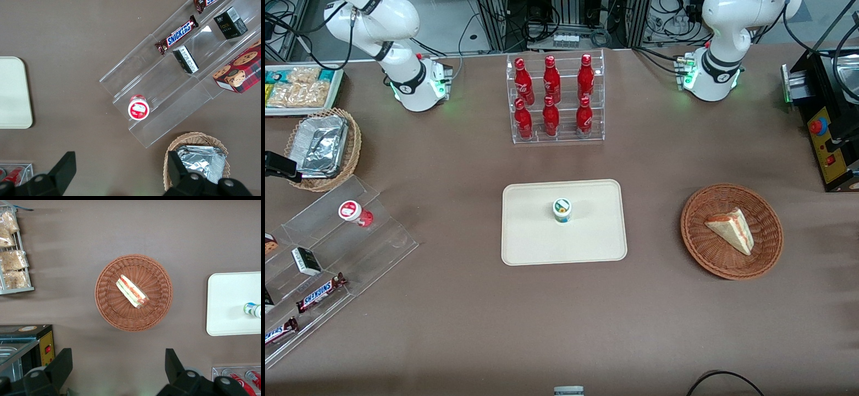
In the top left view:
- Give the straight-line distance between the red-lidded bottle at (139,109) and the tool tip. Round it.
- Approx. 0.25 m
